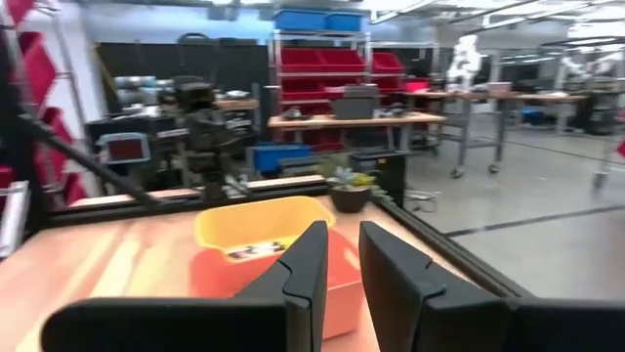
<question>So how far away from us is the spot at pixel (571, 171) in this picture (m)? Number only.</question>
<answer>3.6</answer>
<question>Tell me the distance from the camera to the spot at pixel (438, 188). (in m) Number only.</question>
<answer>3.2</answer>
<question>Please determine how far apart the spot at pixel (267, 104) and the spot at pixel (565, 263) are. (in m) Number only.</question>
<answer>3.0</answer>
